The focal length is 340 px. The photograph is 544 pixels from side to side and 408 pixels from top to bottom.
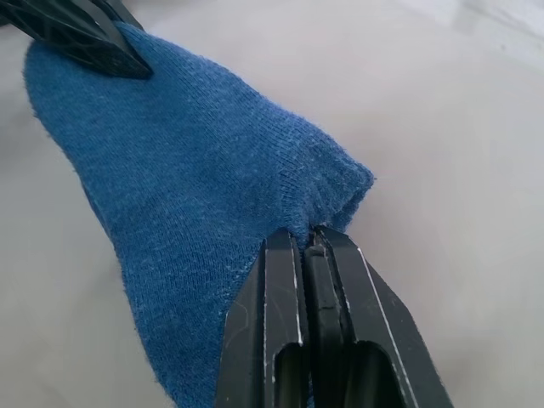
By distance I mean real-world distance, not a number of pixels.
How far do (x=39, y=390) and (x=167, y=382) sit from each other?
0.301ft

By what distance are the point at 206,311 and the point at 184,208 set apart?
3.7 centimetres

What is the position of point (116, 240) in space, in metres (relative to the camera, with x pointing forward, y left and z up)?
(0.111, 0.051, -0.013)

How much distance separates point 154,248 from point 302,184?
51mm

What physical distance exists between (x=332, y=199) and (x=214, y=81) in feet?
0.216

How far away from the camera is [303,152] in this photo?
0.343ft

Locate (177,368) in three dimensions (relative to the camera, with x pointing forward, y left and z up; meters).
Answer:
(0.087, 0.024, -0.043)

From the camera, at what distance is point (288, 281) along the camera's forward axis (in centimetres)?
6.8

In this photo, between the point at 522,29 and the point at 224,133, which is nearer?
the point at 224,133

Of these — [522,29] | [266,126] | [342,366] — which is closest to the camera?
[342,366]

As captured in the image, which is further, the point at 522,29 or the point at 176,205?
the point at 522,29

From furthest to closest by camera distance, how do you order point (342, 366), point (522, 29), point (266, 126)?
1. point (522, 29)
2. point (266, 126)
3. point (342, 366)

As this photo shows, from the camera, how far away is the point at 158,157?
0.127 metres

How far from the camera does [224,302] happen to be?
91mm

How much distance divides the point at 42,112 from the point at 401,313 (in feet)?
0.480

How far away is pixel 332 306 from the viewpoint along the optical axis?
0.063 m

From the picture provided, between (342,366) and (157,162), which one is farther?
(157,162)

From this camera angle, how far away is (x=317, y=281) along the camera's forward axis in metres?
0.068

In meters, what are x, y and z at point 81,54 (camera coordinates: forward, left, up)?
(0.136, 0.076, 0.061)

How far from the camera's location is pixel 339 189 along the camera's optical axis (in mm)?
109

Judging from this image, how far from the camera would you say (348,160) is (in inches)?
4.34

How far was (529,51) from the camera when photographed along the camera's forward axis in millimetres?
223

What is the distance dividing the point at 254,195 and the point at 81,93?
8.9 cm
